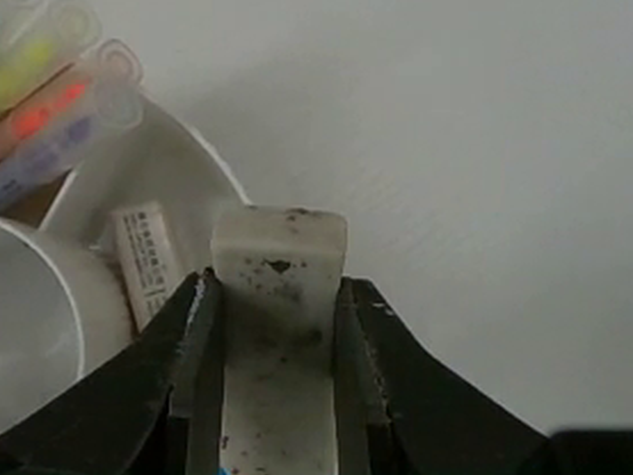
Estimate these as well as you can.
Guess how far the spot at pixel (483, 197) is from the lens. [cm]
~32.1 cm
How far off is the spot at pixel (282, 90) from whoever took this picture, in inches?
~12.5 in
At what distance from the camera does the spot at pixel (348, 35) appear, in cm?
~32.0 cm
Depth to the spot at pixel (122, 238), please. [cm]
~25.5 cm
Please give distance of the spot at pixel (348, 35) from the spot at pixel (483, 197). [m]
~0.075 m
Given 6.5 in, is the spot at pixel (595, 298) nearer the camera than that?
no
